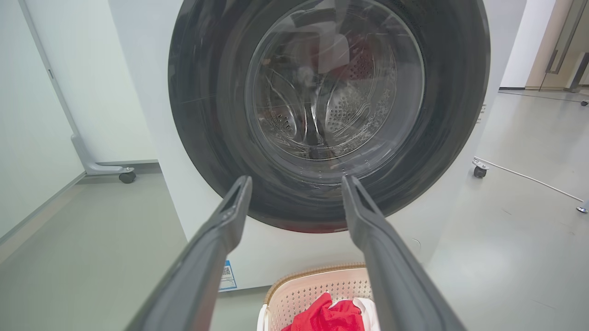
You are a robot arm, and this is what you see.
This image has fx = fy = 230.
> Tell me how far into the scene the spot at pixel (211, 56) sits, measured from the camera. Tell me briefly.
About 0.28 metres.
> What is the distance between the camera and the spot at pixel (386, 124)? Tell me briefly.
0.43 metres, roughly.
> So how far away from us is the spot at pixel (235, 140) in this picture? Tell me briefly.
Approximately 0.36 metres.
> What's the distance to the spot at pixel (246, 33) from the camera position? Tell me briefly.
It's 0.28 metres away.
> What's the distance to the spot at pixel (401, 216) from the camera position? Tell me briefly.
That's 0.49 metres.
> Distance of the spot at pixel (457, 152) from the lens? Tell me briefly.
It's roughly 0.40 metres from the lens.
